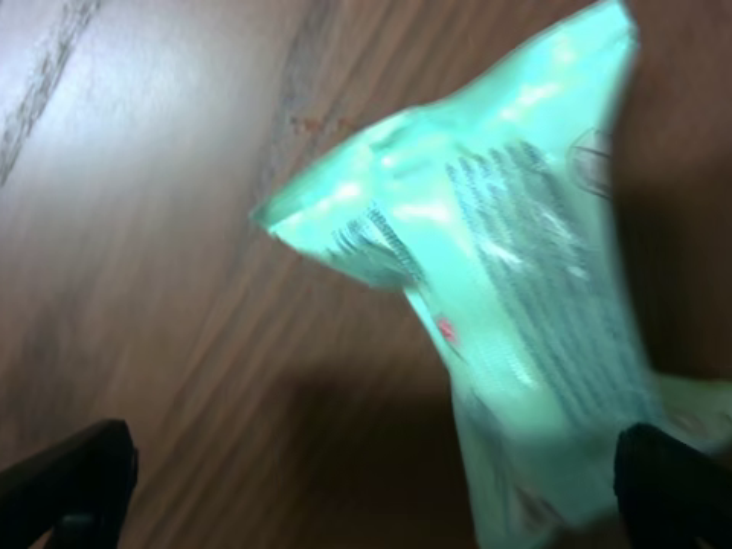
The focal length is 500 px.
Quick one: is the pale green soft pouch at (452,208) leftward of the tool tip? no
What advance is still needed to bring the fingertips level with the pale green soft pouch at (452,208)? Measured along the approach axis, the fingertips are short of the pale green soft pouch at (452,208) by 2.0 centimetres.
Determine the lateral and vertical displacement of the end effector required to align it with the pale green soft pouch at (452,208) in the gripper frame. To line the gripper up with the pale green soft pouch at (452,208) in its own frame, it should move 1.6 centimetres to the right and 4.2 centimetres up.
